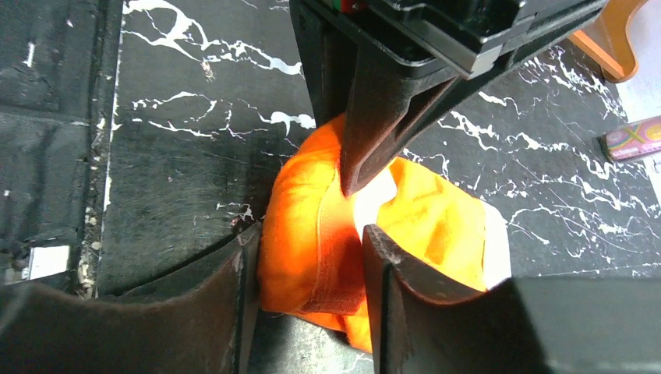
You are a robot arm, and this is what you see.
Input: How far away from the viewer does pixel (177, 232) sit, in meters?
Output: Somewhere near 0.136 m.
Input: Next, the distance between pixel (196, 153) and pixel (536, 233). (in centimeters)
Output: Around 27.9 cm.
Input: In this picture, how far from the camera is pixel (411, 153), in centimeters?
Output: It's about 22.8 cm away.
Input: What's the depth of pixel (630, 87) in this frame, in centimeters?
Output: 55.2 cm.
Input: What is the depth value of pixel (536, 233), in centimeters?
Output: 28.8 cm or so.
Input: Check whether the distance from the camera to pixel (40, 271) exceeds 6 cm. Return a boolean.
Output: true
